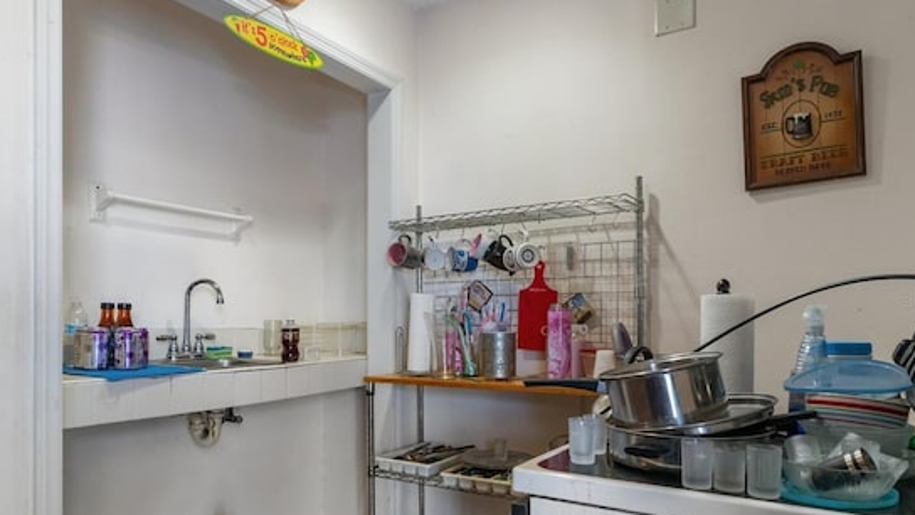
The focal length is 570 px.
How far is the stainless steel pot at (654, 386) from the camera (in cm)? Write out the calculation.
Edge pixels: (609, 404), (724, 381)
Actual size ≈ 18.1 cm
Apparent size = √((724 - 609)² + (404 - 381)²) = 117 px
Distance from the camera = focal length · actual size / apparent size = 570 · 18.1 / 117 = 88.2 cm
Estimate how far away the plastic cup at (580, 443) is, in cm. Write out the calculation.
Edge pixels: (582, 415), (581, 465)
Actual size ≈ 9.1 cm
Apparent size = √((582 - 581)² + (465 - 415)²) = 50 px
Distance from the camera = focal length · actual size / apparent size = 570 · 9.1 / 50 = 103.7 cm
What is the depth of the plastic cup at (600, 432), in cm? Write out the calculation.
Edge pixels: (599, 414), (601, 455)
Actual size ≈ 7.8 cm
Apparent size = √((601 - 599)² + (455 - 414)²) = 41 px
Distance from the camera = focal length · actual size / apparent size = 570 · 7.8 / 41 = 108.4 cm
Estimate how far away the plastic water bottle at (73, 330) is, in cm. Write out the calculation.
Edge pixels: (79, 301), (70, 367)
Actual size ≈ 20.7 cm
Apparent size = √((79 - 70)² + (367 - 301)²) = 67 px
Distance from the camera = focal length · actual size / apparent size = 570 · 20.7 / 67 = 176.1 cm
